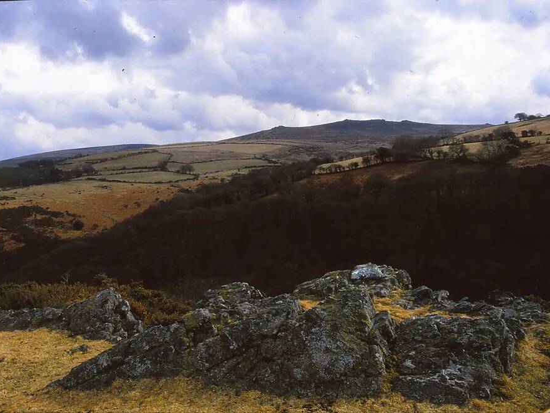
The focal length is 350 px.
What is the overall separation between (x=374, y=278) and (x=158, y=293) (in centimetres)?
793

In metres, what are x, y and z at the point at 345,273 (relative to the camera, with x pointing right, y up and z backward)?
(2.59, -2.47, -12.94)

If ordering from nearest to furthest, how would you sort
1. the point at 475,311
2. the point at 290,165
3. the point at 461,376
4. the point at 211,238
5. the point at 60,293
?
the point at 461,376, the point at 475,311, the point at 60,293, the point at 211,238, the point at 290,165

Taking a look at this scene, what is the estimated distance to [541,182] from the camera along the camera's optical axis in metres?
24.2

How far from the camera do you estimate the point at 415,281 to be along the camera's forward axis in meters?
20.5

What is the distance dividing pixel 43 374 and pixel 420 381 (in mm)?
7024

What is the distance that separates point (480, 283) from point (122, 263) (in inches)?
970

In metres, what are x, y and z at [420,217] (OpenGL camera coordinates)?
(10.56, -0.82, -25.81)

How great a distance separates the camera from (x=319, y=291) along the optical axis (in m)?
10.9

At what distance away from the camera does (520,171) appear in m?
26.6

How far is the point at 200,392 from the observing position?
5.93 metres

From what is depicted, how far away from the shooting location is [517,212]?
914 inches

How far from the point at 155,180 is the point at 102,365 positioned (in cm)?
6455

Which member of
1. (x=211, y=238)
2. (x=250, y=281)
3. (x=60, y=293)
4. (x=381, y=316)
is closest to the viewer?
(x=381, y=316)

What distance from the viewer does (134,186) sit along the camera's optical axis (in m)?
60.7

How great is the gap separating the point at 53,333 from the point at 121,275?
16759mm

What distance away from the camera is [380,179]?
32.3 metres

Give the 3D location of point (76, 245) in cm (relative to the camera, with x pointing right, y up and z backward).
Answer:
(-1773, -350, -3059)

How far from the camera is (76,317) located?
9321mm

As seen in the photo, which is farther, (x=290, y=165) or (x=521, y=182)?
(x=290, y=165)

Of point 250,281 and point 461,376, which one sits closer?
point 461,376

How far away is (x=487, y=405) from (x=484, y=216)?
71.6 ft

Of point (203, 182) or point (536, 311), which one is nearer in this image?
point (536, 311)
